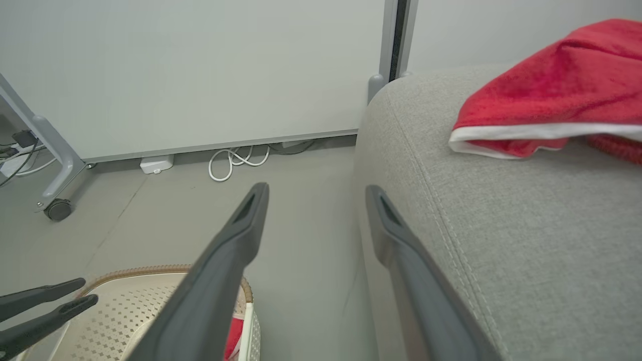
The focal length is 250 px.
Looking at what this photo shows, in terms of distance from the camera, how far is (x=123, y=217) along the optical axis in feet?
2.17

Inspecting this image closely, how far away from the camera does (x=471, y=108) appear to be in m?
0.20

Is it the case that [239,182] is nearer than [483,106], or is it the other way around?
[483,106]

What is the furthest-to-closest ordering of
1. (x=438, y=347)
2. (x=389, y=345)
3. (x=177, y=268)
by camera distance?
(x=177, y=268) > (x=389, y=345) > (x=438, y=347)

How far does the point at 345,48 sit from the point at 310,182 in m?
0.36

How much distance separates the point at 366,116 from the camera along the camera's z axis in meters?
0.40

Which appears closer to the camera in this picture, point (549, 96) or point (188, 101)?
point (549, 96)

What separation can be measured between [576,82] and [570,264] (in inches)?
4.78

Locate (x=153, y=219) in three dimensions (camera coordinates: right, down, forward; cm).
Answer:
(-44.4, 11.0, 65.0)

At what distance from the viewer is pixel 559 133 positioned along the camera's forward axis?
0.541ft

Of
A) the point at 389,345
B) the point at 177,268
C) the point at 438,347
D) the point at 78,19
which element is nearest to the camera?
the point at 438,347

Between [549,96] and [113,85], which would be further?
[113,85]

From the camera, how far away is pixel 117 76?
58.9 cm

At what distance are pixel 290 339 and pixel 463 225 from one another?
387 millimetres

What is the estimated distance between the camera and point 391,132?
30.0cm

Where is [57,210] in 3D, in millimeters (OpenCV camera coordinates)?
(-739, 91, 656)

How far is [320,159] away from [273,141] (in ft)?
0.52

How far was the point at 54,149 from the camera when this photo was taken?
68.9 cm

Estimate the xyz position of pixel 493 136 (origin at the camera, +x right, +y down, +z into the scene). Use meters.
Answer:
(0.139, -0.034, 0.191)

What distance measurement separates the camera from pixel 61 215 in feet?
2.18

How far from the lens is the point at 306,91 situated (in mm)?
651

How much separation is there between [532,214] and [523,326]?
75mm

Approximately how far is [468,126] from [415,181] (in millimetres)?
65
